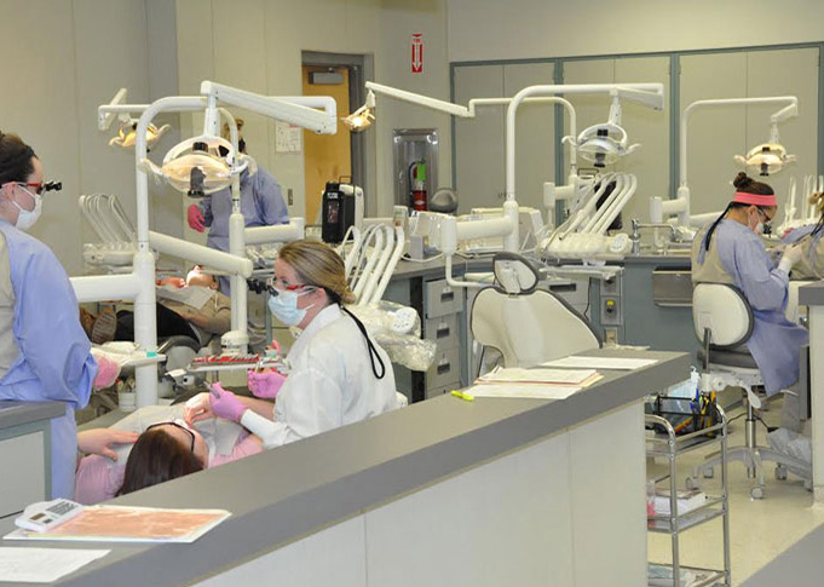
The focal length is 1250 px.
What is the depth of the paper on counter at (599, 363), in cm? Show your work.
Endpoints: (550, 361), (652, 364)
Real size ≈ 28.8 cm
Size in pixels = √((652 - 550)² + (364 - 361)²) = 102 px
Depth = focal length × real size / size in pixels = 1250 × 28.8 / 102 = 352.9 cm
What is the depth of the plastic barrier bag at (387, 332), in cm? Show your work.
Endpoints: (371, 303), (427, 371)
Real size ≈ 33.3 cm
Size in pixels = √((427 - 371)² + (371 - 303)²) = 88 px
Depth = focal length × real size / size in pixels = 1250 × 33.3 / 88 = 473.0 cm
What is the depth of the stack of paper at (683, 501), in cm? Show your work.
Endpoints: (653, 503), (707, 503)
Real size ≈ 17.5 cm
Size in pixels = 707 - 653 = 54 px
Depth = focal length × real size / size in pixels = 1250 × 17.5 / 54 = 405.1 cm
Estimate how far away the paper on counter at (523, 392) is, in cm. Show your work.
Endpoints: (467, 389), (576, 392)
Real size ≈ 27.0 cm
Size in pixels = √((576 - 467)² + (392 - 389)²) = 109 px
Depth = focal length × real size / size in pixels = 1250 × 27.0 / 109 = 309.6 cm
